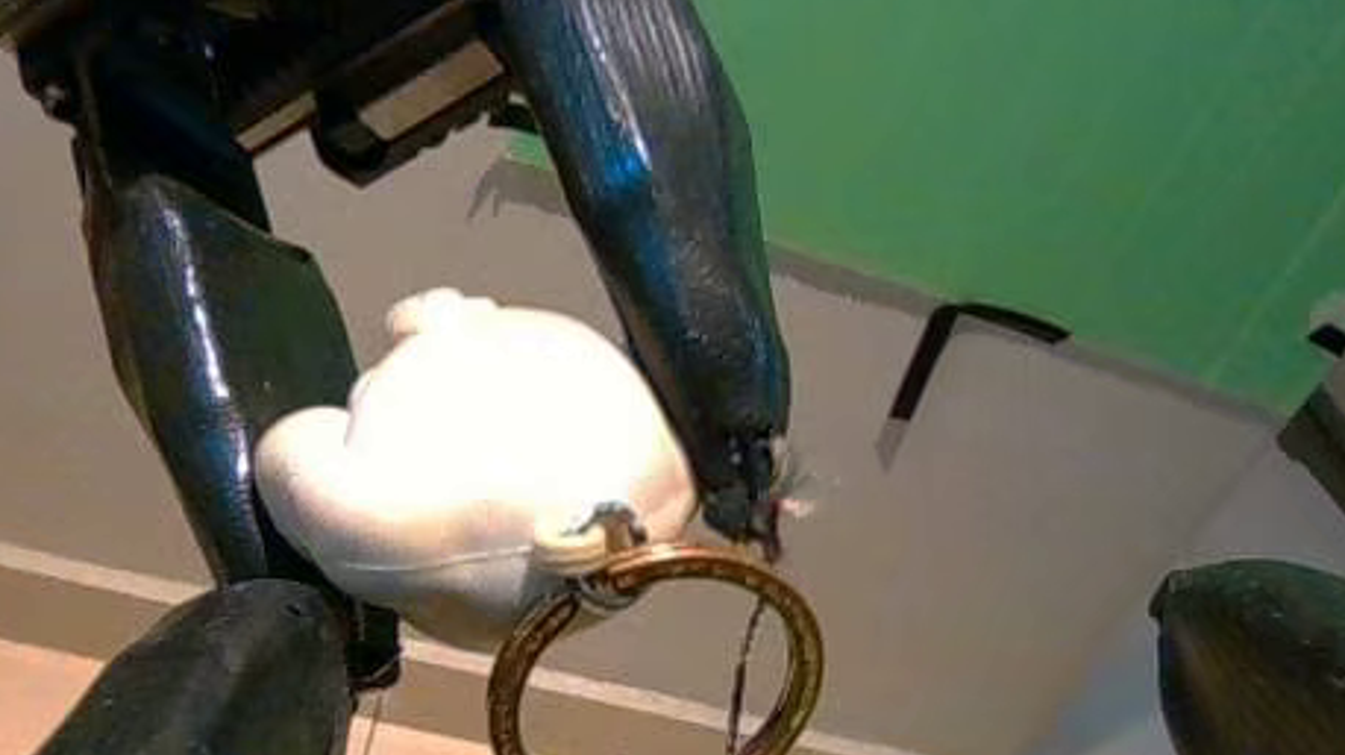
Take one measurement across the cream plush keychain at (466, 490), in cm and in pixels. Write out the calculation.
Physical size ≈ 3.2 cm
Edges: (360, 597), (613, 344)
Size in the image = √((613 − 360)² + (597 − 344)²) = 358 px
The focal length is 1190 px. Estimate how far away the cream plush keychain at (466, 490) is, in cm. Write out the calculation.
Depth = focal length × physical size ÷ size in the image = 1190 × 3.2 ÷ 358 = 10.6 cm
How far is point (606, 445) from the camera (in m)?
0.103
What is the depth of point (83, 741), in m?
0.071
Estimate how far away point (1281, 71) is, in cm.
72.6
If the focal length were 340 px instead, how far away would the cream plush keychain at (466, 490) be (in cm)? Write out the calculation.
Depth = focal length × physical size ÷ size in the image = 340 × 3.2 ÷ 358 = 3.0 cm
